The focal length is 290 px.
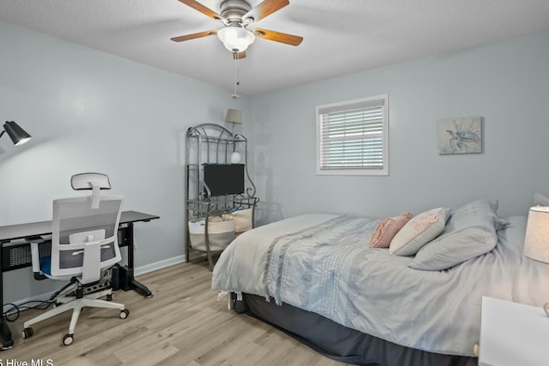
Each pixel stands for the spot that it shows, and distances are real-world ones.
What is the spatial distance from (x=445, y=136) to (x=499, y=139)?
1.47ft

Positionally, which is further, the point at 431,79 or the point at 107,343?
the point at 431,79

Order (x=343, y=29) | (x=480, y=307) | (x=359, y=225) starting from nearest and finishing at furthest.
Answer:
1. (x=480, y=307)
2. (x=343, y=29)
3. (x=359, y=225)

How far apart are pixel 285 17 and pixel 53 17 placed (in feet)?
6.21

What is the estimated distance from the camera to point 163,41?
2.79 metres

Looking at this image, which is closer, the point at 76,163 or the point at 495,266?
the point at 495,266

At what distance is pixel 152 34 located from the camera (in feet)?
8.67

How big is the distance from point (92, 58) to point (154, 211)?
1.78 meters

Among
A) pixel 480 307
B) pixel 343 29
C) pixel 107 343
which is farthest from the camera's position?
pixel 343 29

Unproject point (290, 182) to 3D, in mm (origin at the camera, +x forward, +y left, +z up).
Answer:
(4349, -230, 7)

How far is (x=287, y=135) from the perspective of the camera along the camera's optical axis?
4.38 m

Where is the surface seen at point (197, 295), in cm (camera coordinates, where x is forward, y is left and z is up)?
(285, 76, -111)

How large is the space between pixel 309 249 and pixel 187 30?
7.08ft

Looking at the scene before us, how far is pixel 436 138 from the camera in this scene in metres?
3.20

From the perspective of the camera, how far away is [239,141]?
4.49 meters

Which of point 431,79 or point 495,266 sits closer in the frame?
point 495,266

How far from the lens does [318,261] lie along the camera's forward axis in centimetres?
202

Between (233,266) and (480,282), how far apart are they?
1638 mm

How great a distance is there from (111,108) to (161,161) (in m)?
0.80

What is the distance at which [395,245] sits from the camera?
1.99 metres

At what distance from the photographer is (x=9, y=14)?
2.28 meters

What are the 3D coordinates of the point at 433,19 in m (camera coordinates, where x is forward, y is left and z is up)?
(2.42, -1.29, 1.34)

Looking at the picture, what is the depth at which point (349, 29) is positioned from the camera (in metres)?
2.58
